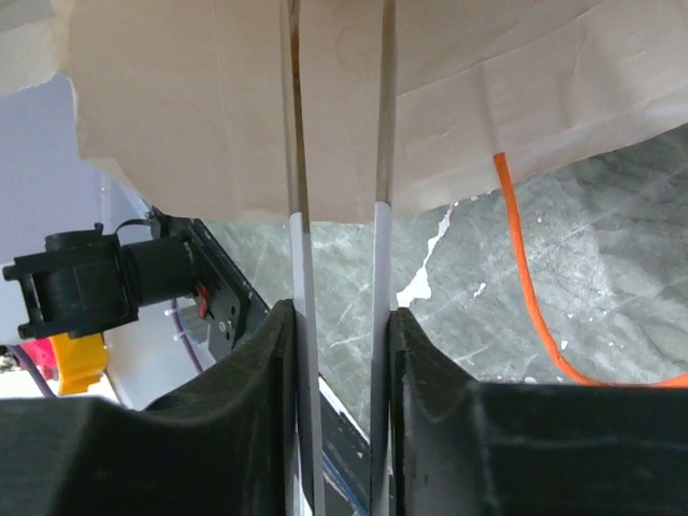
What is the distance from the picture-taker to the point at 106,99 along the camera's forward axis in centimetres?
16.6

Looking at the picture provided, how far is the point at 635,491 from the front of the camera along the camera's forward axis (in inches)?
1.12

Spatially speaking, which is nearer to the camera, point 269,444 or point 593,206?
point 269,444

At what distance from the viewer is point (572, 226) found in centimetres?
19.5

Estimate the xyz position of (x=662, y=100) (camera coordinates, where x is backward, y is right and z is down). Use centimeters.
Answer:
(-15.7, 11.3, -5.6)

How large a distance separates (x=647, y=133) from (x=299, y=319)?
0.14m

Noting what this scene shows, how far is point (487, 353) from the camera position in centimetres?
24.2

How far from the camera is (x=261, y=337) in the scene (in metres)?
0.11

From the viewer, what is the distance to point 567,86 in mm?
174

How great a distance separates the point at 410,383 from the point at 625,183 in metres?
0.15

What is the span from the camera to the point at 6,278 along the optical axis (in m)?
0.37

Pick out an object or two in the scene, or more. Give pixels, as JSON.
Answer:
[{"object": "bag", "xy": [229, 108]}]

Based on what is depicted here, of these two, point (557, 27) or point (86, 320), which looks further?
point (86, 320)

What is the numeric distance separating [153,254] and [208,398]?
40.3 centimetres

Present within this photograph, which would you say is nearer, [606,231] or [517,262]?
[606,231]

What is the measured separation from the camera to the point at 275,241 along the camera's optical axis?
0.38 meters

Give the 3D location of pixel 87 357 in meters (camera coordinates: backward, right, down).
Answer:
(-0.890, -0.475, 0.185)

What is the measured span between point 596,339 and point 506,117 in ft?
0.34
